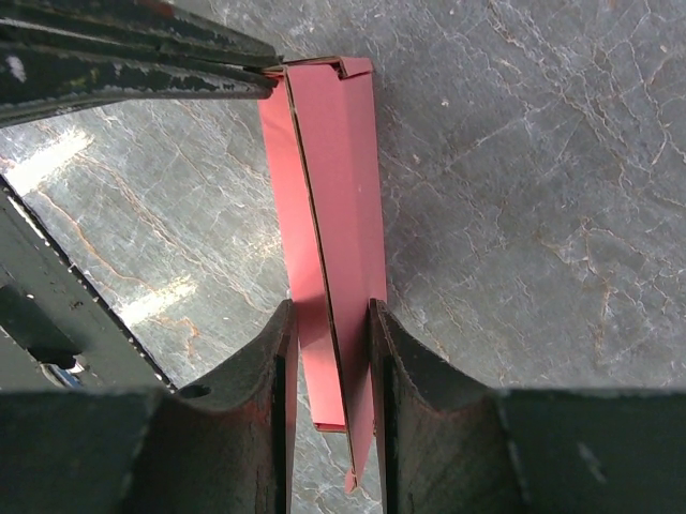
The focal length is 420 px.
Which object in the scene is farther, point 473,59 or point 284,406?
point 473,59

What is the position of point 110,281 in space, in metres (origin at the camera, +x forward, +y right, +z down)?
(0.241, -0.133, 0.014)

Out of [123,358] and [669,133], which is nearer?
[669,133]

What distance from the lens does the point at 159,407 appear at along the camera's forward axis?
0.037 m

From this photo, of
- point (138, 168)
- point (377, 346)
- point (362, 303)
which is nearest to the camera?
point (377, 346)

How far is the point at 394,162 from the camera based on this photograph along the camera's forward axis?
0.627 ft

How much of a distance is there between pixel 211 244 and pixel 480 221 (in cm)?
13.7

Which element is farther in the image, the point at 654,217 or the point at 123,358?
the point at 123,358

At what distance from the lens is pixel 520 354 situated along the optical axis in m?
0.226

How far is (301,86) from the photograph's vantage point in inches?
4.17

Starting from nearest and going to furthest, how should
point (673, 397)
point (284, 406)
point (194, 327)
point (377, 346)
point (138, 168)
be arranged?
point (673, 397), point (284, 406), point (377, 346), point (138, 168), point (194, 327)

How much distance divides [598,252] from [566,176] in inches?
1.65

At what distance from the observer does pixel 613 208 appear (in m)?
0.187

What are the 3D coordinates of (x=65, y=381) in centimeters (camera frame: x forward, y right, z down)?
(27.2, -18.1, 8.2)

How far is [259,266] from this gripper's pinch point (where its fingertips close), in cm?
8.6

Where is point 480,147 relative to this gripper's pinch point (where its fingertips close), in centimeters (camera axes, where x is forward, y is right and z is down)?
(3.4, 6.4, -6.7)

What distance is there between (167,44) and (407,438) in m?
0.078

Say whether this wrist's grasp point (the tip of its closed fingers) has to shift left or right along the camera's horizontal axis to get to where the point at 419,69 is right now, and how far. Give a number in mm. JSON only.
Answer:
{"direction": "right", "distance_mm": 35}

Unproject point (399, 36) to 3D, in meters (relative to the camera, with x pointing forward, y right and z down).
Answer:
(0.170, 0.024, -0.090)

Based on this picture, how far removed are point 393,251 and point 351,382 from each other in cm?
8.4

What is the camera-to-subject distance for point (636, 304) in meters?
0.205

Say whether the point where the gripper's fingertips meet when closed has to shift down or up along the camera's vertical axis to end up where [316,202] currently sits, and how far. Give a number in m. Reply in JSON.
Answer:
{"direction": "up", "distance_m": 0.034}

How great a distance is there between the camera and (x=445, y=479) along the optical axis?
0.055 metres

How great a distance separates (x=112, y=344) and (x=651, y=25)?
314mm

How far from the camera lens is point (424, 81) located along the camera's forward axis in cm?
17.5

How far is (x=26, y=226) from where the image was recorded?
0.231 metres

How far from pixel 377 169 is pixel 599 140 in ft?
0.311
